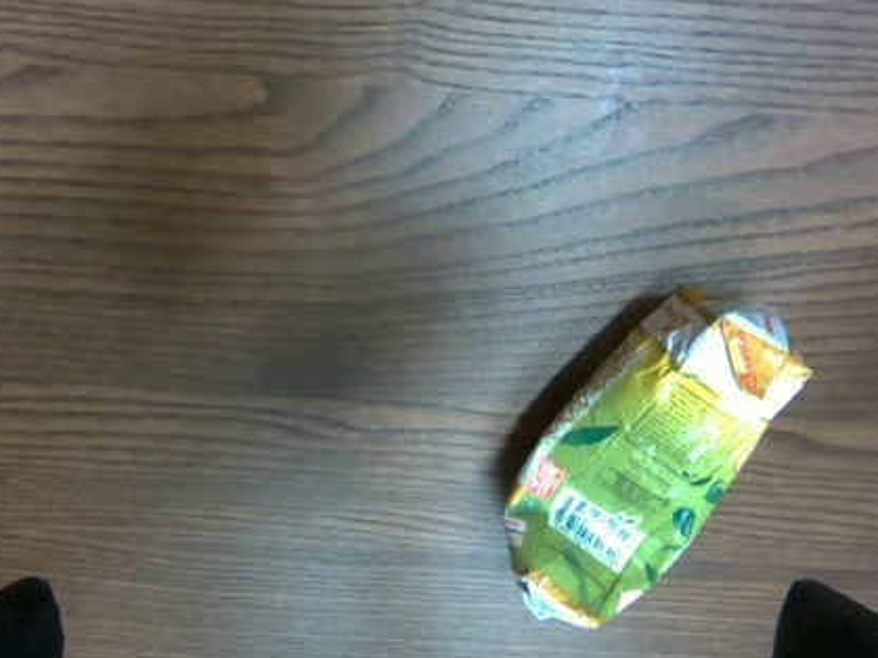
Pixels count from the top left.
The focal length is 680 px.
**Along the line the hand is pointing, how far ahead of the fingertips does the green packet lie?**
13.8 cm along the approach axis.

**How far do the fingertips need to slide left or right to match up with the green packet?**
Best guess: 8.3 cm to the right.

